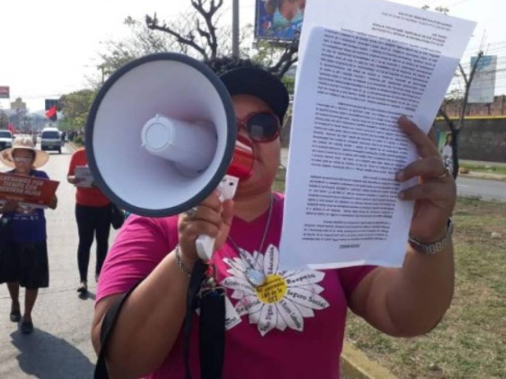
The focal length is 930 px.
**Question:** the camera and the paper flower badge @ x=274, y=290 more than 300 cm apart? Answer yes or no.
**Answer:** no

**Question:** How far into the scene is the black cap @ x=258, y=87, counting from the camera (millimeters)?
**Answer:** 1684

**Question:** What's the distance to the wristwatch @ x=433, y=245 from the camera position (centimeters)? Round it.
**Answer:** 154

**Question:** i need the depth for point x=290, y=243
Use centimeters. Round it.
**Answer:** 141

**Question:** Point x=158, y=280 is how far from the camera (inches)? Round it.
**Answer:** 59

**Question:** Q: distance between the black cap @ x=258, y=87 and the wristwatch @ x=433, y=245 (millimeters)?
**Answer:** 420

